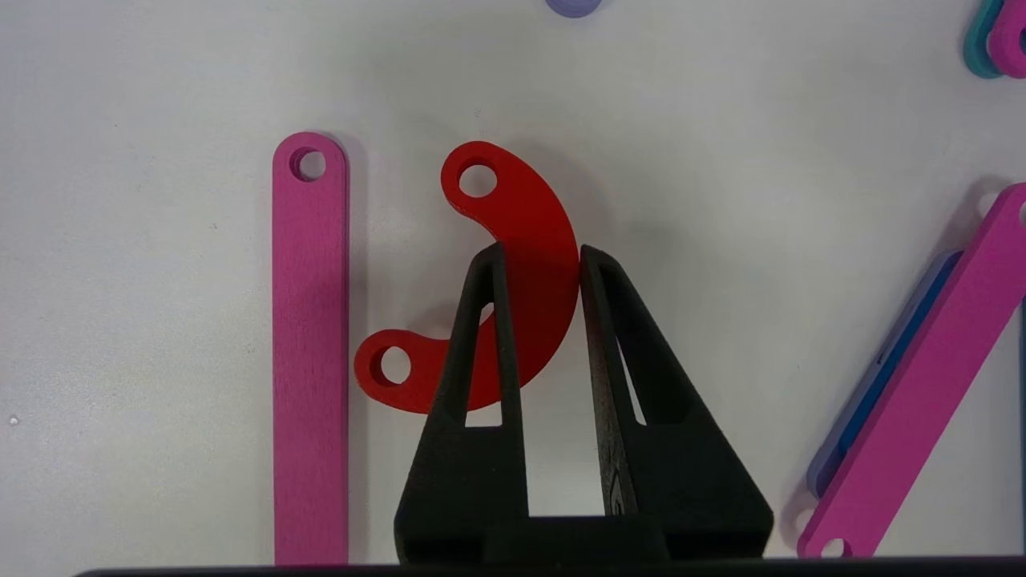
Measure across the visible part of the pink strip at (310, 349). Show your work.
Real size ≈ 1.9 cm
Edges: (273, 349), (347, 349)
Size in the image = 347 - 273 = 74 px
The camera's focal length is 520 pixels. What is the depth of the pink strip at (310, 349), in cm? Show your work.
Distance = focal length * real size / size in the image = 520 * 1.9 / 74 = 13.4 cm
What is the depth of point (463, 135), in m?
0.142
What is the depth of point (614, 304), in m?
0.110
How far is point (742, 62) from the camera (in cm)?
14.8
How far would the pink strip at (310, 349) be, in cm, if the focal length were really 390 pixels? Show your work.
Distance = focal length * real size / size in the image = 390 * 1.9 / 74 = 10.0 cm
